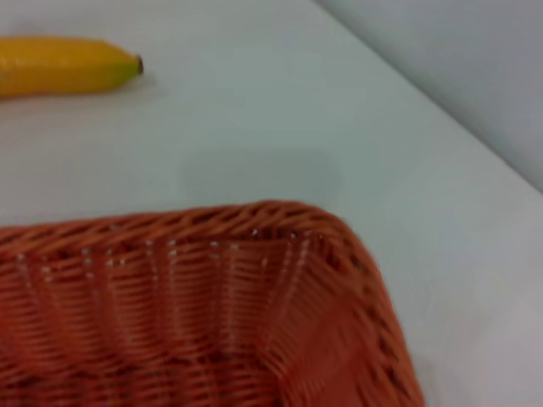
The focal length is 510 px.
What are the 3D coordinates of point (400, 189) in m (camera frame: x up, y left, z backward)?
(0.011, -0.085, -0.355)

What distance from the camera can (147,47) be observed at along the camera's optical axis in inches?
16.43

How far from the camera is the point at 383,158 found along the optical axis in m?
0.370

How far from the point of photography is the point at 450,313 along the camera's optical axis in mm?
303

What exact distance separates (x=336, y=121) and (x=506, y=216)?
0.449 ft

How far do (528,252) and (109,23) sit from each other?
0.363 metres

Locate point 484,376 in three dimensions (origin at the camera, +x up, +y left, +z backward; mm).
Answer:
(-94, -113, -284)

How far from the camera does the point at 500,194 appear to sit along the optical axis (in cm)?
36.1

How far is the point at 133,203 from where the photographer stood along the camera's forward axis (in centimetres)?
33.6

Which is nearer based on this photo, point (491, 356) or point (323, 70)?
point (491, 356)

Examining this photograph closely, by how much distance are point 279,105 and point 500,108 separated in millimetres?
164

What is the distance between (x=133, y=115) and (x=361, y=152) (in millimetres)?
168

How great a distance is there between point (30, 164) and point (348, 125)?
0.737 feet

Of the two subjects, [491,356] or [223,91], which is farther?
[223,91]

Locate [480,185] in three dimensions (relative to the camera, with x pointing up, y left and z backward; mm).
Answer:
(14, -143, -364)

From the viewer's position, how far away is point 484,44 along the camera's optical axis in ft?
1.212

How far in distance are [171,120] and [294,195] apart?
110mm

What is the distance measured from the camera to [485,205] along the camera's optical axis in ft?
1.160

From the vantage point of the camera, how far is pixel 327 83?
41.0cm

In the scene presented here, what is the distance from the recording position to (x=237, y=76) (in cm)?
40.8
